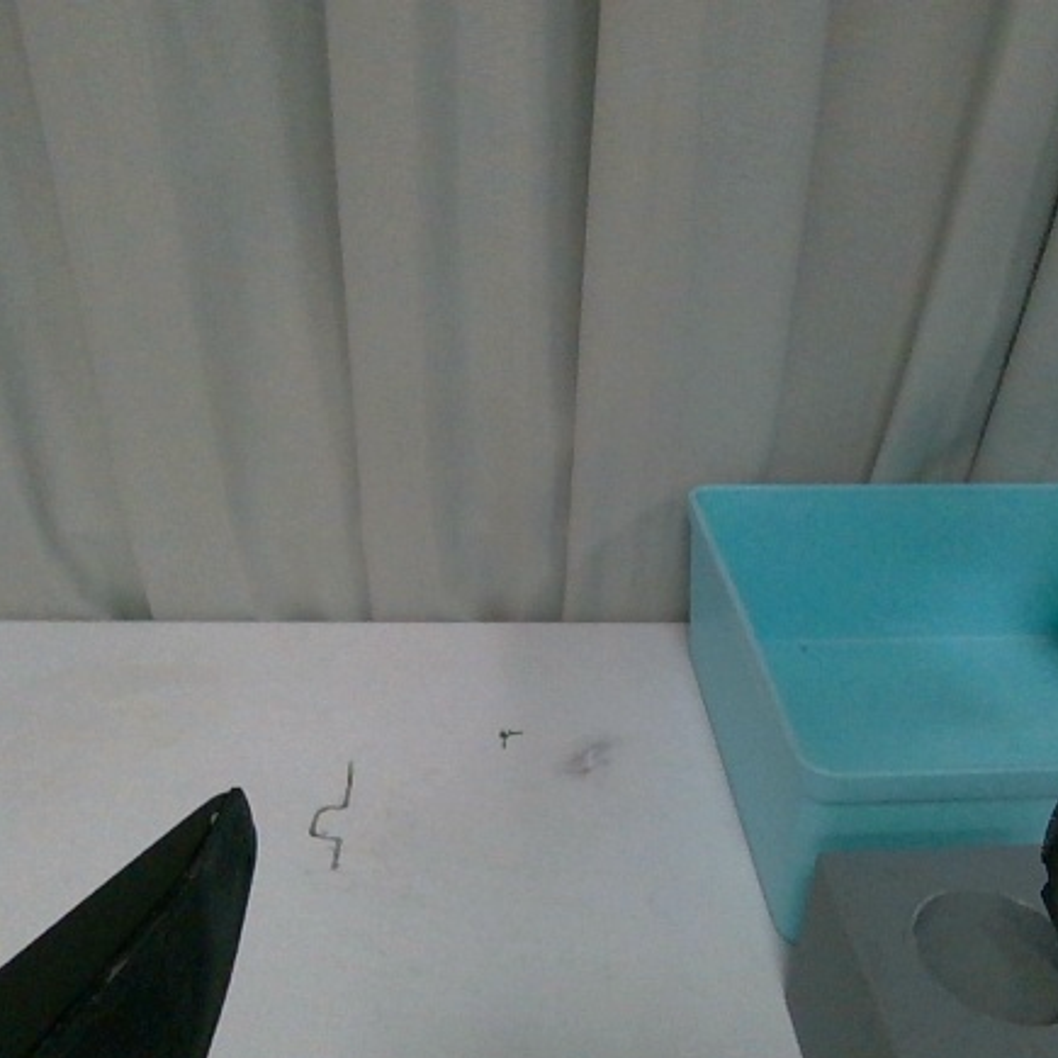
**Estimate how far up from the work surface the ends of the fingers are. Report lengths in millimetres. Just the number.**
261

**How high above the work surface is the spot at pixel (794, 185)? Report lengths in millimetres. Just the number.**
258

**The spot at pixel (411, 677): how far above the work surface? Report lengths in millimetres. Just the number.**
0

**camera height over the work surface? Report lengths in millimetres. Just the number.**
333

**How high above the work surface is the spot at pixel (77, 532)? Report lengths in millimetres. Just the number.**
65

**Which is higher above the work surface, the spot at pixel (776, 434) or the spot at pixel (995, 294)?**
spot at pixel (995, 294)

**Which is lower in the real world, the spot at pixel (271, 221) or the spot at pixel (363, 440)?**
spot at pixel (363, 440)

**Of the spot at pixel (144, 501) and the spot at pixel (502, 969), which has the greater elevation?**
spot at pixel (144, 501)

